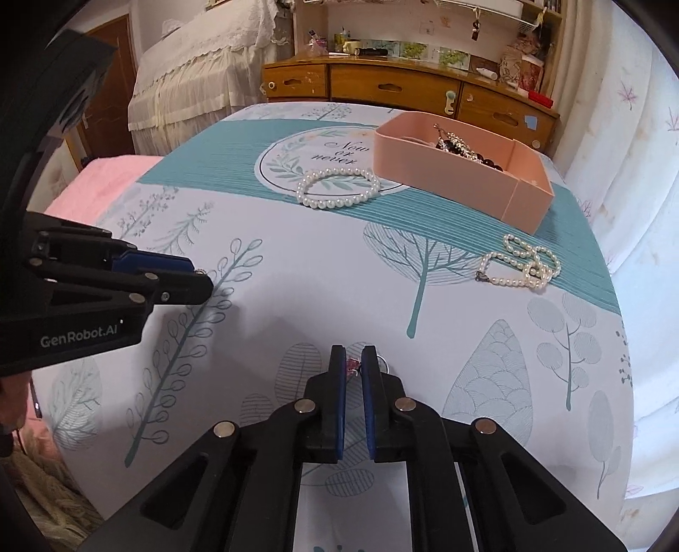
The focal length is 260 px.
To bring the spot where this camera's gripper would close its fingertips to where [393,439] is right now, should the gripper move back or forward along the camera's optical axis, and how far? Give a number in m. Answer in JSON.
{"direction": "back", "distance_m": 0.061}

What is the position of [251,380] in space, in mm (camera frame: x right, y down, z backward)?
(-54, 48, -130)

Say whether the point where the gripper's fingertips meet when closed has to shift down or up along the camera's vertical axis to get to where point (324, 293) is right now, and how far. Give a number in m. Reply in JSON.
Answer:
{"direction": "up", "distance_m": 0.035}

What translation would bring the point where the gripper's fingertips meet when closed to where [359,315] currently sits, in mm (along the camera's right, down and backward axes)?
(4, -22, -26)

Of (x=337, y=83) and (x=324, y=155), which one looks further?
(x=337, y=83)

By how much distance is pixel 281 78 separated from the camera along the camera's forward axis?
81.3cm

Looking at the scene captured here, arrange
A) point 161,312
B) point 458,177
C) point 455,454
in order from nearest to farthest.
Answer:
point 455,454 → point 161,312 → point 458,177

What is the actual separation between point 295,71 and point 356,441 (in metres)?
1.202

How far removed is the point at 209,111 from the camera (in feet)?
3.113

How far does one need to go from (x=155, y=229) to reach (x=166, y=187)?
0.100 metres

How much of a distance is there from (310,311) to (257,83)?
1321 millimetres

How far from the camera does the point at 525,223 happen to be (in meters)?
0.198

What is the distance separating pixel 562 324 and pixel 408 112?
0.951 ft

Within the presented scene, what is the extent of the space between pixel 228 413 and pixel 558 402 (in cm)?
19.8

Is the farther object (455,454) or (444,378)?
(444,378)

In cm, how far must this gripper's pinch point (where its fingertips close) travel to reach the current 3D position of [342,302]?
4.3

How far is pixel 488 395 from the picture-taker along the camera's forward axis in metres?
0.124

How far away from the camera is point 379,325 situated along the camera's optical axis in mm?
151

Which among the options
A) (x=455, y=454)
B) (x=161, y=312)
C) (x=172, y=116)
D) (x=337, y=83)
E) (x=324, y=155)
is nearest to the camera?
(x=455, y=454)

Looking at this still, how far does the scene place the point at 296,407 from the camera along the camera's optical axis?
77mm

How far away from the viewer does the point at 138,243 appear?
0.653 ft

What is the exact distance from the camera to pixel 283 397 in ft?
0.413

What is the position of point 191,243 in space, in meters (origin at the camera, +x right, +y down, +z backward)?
(-0.139, -0.041, -0.193)

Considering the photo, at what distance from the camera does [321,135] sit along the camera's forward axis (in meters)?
0.320

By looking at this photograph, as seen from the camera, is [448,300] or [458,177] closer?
[448,300]

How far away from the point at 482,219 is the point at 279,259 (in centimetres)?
17.9

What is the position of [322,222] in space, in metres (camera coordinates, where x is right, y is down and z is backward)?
(-0.023, -0.055, -0.203)
